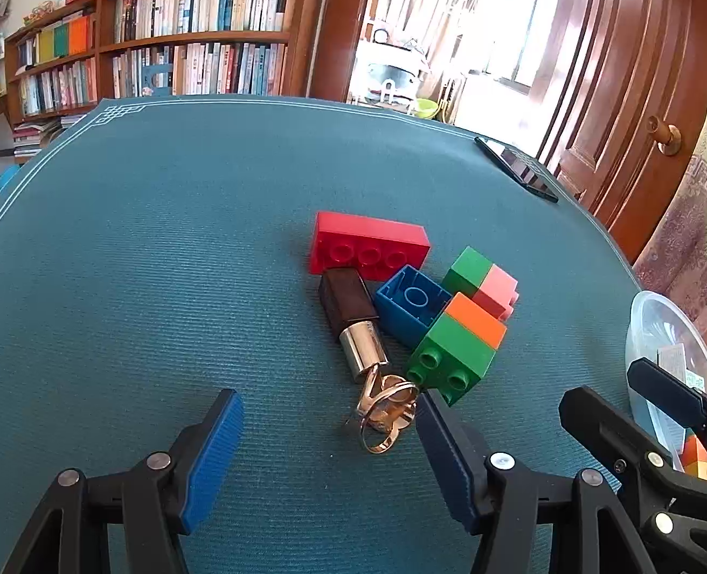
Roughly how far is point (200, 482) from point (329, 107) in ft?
1.553

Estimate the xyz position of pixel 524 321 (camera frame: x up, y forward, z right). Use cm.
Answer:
(-2.1, 20.1, 11.5)

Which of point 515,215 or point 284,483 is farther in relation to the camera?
point 515,215

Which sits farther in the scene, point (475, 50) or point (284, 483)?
point (475, 50)

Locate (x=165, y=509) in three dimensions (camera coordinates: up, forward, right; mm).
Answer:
(-49, 52, -41)

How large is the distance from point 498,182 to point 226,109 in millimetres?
350

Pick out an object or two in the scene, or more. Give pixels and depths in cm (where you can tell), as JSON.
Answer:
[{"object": "red brick", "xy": [368, 244], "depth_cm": 17.5}, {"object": "teal mat", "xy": [171, 274], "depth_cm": 16.1}, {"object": "green-and-pink block", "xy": [484, 282], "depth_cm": 16.9}, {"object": "green-and-orange block", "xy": [457, 349], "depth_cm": 13.3}, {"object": "blue brick", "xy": [411, 303], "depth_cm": 15.9}, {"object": "clear plastic bowl", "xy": [656, 322]}]

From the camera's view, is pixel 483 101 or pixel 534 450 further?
pixel 483 101

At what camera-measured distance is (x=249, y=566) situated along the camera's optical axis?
3.17 inches

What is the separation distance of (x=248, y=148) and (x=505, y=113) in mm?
3225

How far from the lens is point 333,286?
0.160 m

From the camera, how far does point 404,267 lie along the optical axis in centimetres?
17.2

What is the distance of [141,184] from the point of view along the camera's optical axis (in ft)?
0.704

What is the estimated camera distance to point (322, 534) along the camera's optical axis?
9.6cm

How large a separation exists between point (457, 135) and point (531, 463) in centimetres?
47.6

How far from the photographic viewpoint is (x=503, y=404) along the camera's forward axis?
0.502ft

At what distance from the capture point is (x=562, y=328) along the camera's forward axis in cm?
20.7

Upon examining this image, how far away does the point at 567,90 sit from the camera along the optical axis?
0.777 metres
